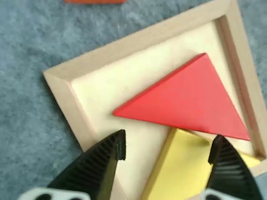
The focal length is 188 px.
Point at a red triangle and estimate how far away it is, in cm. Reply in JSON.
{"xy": [188, 96], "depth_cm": 11.6}
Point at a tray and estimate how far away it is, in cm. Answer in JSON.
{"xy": [63, 79], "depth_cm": 10.7}
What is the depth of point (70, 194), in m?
0.070
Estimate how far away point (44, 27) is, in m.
0.108
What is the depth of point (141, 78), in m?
0.119
